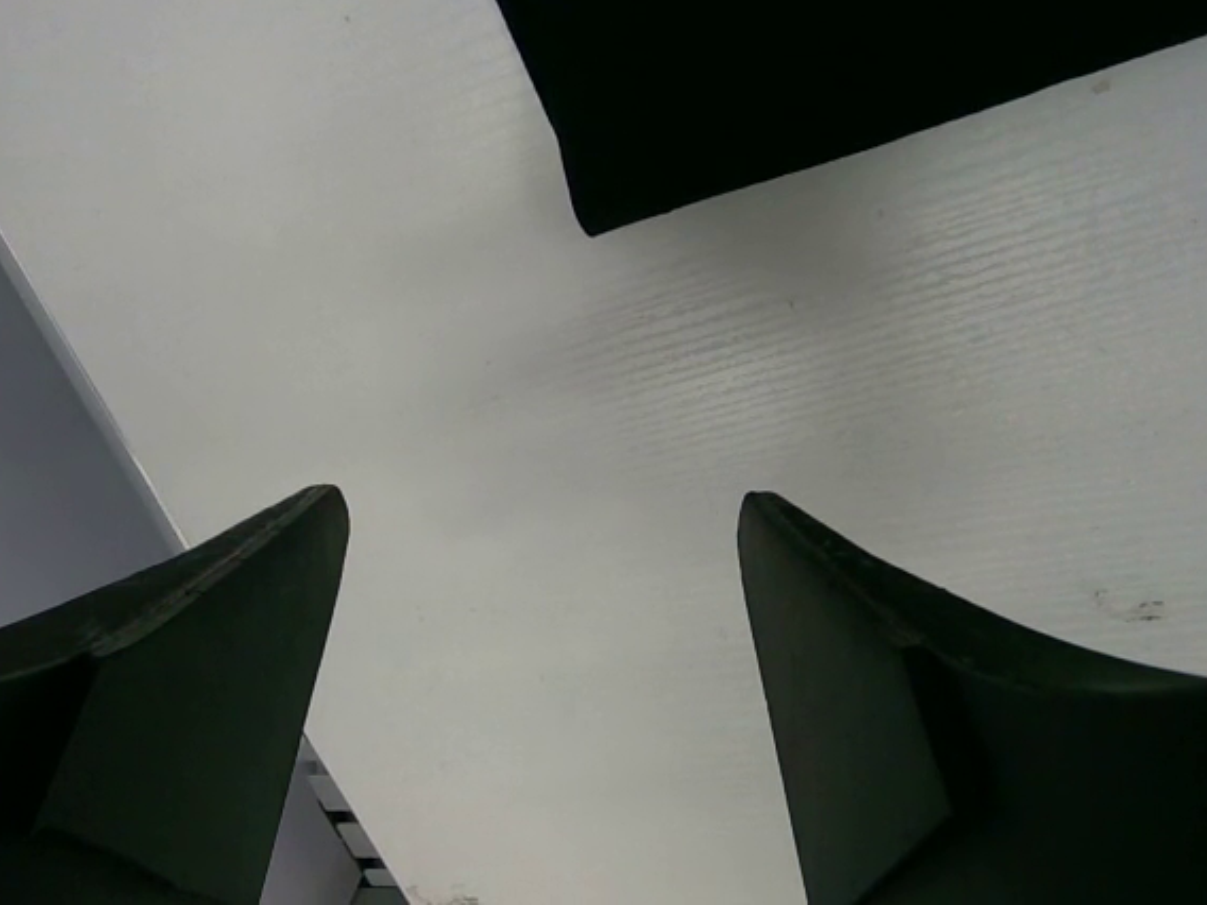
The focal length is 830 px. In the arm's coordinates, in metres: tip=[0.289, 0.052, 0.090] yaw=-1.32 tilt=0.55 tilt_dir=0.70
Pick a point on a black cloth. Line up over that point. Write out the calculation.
Black cloth: at (723, 39)
Going straight down, the gripper lands at: (626, 364)
Gap right in the image ≈ 0.020 m
Gap up in the image ≈ 0.078 m
Image right, in the arm's axes = (cos(yaw), sin(yaw)) = (cos(-1.32), sin(-1.32)) = (0.248, -0.969)
Image up, in the arm's axes = (-sin(yaw), cos(yaw)) = (0.969, 0.248)
Move = gap right × image right + gap up × image up = 0.020 × (0.248, -0.969) + 0.078 × (0.969, 0.248) = (0.081, 0.000) m
Goal = tip + move = (0.289, 0.052) + (0.081, 0.000) = (0.370, 0.052) m
Length of the move = √(0.081² + 0.000²) = 0.081 m
Lined up before the move (within 0.02 m)? 0.081 ≥ 0.02, so no
